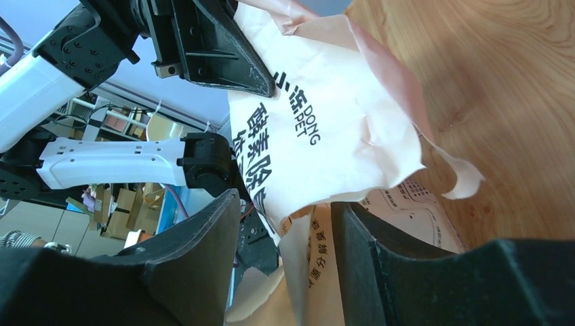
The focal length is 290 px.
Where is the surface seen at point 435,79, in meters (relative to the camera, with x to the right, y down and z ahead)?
(0.162, -0.088, 0.311)

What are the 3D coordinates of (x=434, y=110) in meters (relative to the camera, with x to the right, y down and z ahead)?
(0.155, -0.053, 0.299)

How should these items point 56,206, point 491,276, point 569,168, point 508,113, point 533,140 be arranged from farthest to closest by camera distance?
point 56,206, point 508,113, point 533,140, point 569,168, point 491,276

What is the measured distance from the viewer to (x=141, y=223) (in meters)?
3.452

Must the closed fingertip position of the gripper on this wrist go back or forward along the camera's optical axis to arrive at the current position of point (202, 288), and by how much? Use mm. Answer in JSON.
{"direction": "back", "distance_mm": 64}

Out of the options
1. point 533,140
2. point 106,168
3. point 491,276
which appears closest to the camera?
point 491,276

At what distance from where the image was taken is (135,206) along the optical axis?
352.1 centimetres

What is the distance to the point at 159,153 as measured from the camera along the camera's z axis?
0.429 metres

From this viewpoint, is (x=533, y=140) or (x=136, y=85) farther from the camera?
(x=136, y=85)

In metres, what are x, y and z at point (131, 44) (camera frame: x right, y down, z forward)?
(-0.154, -0.117, 0.289)

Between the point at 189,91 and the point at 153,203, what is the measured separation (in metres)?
2.955

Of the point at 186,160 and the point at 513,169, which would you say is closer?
the point at 513,169

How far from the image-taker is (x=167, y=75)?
229 millimetres

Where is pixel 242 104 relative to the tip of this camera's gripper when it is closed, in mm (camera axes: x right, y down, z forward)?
(-25, -59, 61)

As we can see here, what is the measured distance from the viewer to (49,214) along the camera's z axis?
10.477 ft

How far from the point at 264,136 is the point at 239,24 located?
0.081 metres

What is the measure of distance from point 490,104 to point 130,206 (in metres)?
3.875

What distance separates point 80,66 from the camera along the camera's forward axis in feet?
0.943

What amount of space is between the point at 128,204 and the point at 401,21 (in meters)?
3.783

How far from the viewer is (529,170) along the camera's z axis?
216 mm

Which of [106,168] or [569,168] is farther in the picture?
[106,168]

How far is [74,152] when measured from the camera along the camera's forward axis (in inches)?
16.21

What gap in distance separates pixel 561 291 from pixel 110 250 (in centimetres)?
402.6

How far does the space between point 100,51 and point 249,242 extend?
347mm

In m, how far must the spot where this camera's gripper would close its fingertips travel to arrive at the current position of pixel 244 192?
0.349

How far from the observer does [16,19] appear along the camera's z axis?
57.7cm

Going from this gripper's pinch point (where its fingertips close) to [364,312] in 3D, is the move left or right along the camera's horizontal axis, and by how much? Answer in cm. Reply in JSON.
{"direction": "right", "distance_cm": 2.9}
